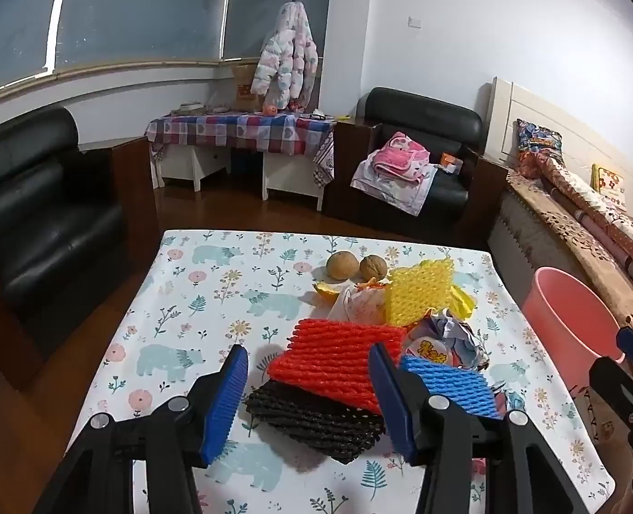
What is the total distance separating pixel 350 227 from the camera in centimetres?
152.3

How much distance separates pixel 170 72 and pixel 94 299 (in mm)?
1677

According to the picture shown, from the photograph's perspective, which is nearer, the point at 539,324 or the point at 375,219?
the point at 539,324

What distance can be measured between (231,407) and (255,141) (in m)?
1.59

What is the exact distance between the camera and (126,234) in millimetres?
879

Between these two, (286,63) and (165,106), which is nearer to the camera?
(286,63)

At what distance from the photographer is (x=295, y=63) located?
1465 mm

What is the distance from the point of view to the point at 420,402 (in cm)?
7.4

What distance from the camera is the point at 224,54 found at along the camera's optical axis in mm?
1913

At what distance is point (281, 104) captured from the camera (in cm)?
152.6

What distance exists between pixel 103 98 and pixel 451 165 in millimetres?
2077

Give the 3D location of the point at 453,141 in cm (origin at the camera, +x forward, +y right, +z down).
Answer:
(155.8, 87.8, -75.7)

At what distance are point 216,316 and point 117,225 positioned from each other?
2.774 ft

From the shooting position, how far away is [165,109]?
164.5cm

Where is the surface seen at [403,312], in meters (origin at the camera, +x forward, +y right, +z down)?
(0.233, 0.075, 0.047)

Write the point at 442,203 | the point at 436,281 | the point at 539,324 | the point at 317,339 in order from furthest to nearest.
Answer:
1. the point at 442,203
2. the point at 539,324
3. the point at 436,281
4. the point at 317,339

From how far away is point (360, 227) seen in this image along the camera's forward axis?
153.2 cm
